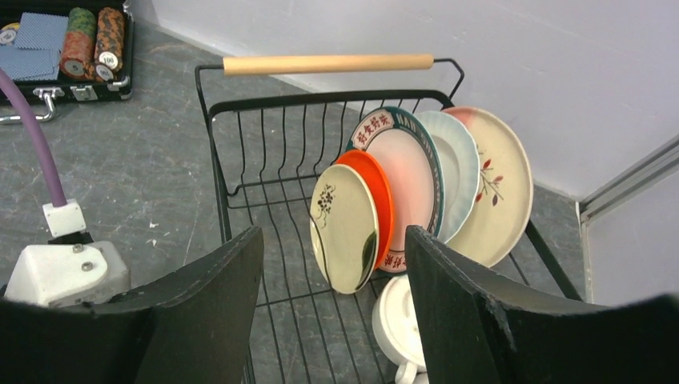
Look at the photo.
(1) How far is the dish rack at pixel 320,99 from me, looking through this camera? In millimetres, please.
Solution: About 412 millimetres.
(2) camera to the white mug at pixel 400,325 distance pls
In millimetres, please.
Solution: Approximately 362 millimetres.
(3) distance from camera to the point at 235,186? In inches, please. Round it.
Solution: It's about 20 inches away.
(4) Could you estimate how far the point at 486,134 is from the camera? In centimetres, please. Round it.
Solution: 40 centimetres or so.
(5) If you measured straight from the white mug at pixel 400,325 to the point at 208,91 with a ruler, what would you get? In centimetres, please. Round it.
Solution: It's about 49 centimetres.
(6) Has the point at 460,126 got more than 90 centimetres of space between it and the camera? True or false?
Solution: False
